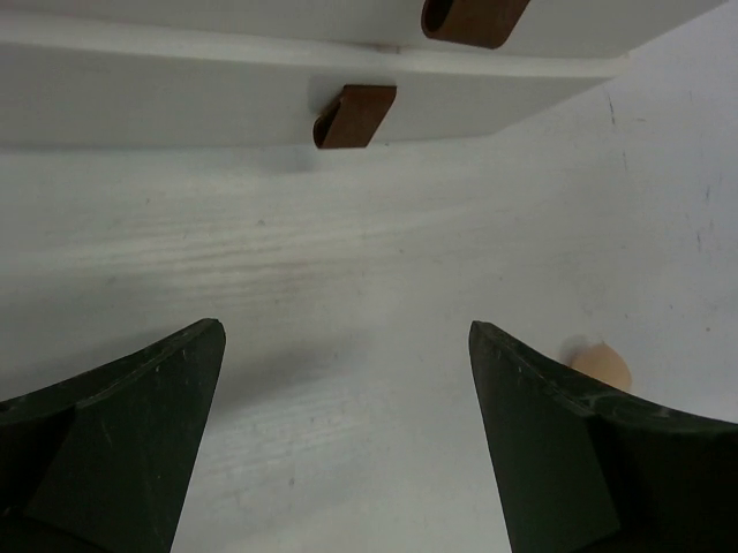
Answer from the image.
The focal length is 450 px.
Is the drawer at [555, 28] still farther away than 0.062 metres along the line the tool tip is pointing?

yes

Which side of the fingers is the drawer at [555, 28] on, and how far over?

right by 7.1 centimetres

